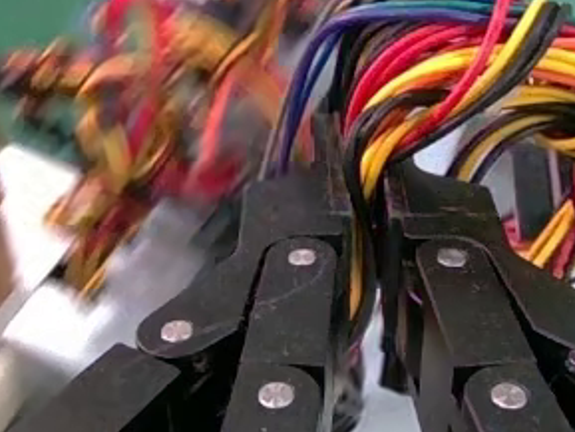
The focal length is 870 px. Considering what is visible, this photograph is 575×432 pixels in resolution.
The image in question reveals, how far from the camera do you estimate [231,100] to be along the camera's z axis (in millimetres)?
457

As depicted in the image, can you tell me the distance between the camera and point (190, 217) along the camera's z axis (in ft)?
1.51

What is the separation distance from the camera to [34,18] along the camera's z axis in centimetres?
93.1

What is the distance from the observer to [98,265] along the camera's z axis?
16.45 inches

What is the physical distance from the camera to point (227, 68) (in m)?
0.46

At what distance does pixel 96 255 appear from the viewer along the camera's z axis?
0.41 metres

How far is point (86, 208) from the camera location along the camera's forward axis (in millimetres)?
398
